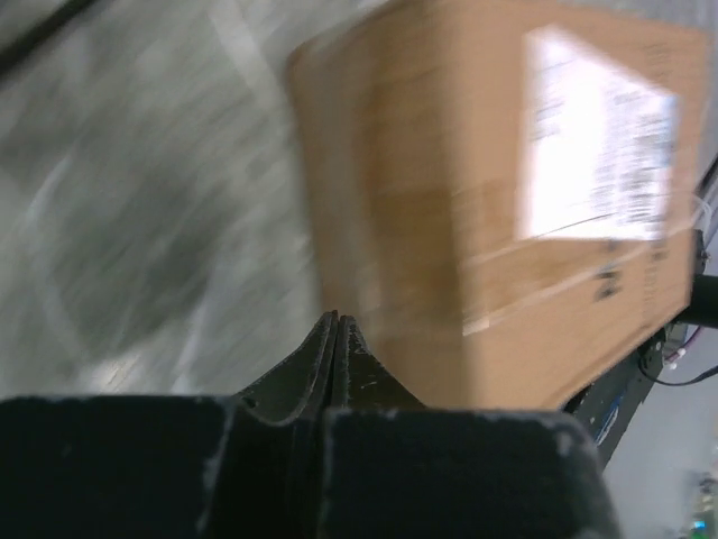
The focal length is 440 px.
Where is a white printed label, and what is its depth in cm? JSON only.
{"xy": [601, 122], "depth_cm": 18.7}
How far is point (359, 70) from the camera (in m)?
0.151
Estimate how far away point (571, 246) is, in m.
0.183
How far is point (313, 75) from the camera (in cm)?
18.1
